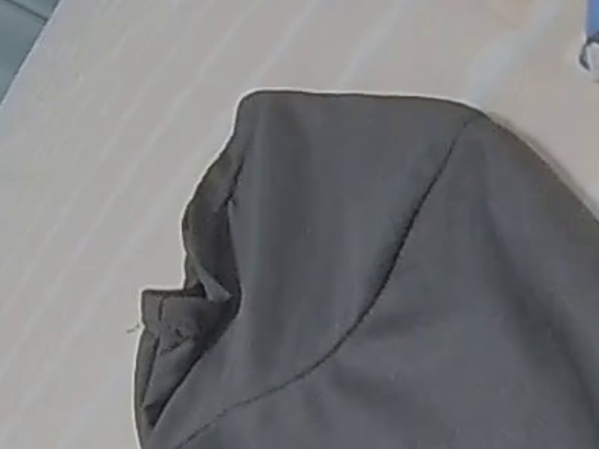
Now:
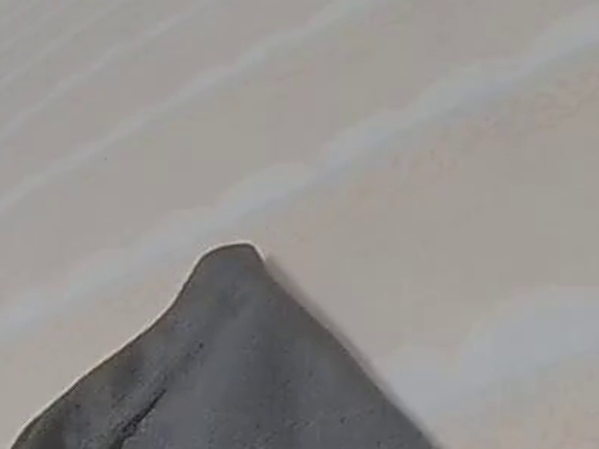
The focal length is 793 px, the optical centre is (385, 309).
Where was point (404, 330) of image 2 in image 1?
[327, 73]
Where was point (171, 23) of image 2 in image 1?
[178, 48]
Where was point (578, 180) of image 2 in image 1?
out of view
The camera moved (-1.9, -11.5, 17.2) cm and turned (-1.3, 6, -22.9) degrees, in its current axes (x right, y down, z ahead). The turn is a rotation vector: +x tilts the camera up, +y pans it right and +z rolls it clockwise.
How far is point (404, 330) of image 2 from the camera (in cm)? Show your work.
Match in image 1: (327, 73)
Lens distortion: small
Without the rotation = (327, 73) rotated by (1.3, -6, 22.9) degrees = (346, 31)
Disparity in y = 31 - 330 = -299 px
Pixels from centre = 31 - 309 = -278 px
Depth = (focal length * move down - pixels from centre * move ahead) / disparity = (793 * (-11.5) - (-278) * 17.2) / (-299) = (-9119.5 - (-4781.6)) / (-299) = -4337.9 / (-299) = 14.5 cm
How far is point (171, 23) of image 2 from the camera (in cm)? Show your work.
Match in image 1: (178, 48)
Lens distortion: too large to triangulate
Depth ≈ 31.5 cm
